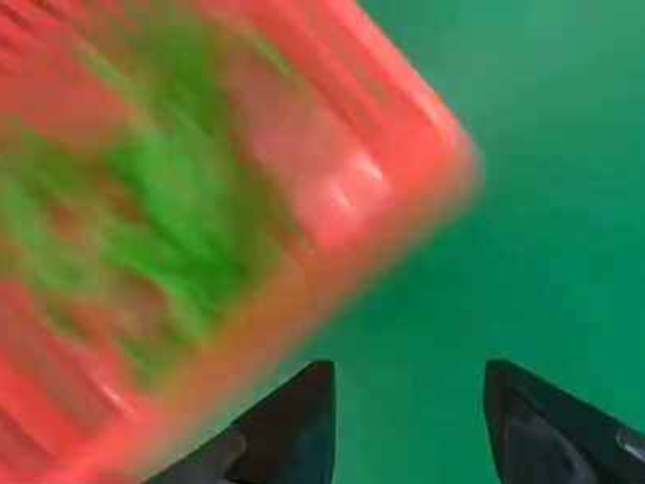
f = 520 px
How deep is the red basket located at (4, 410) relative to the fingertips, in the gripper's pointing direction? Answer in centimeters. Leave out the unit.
4.0
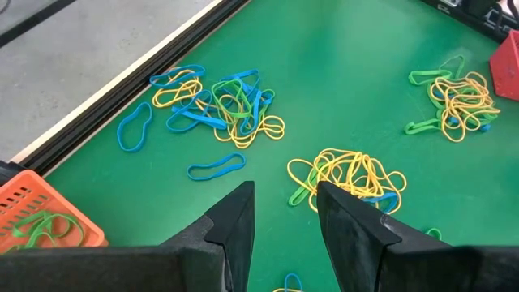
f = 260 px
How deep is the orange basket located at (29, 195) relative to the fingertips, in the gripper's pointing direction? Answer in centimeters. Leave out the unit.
14.5
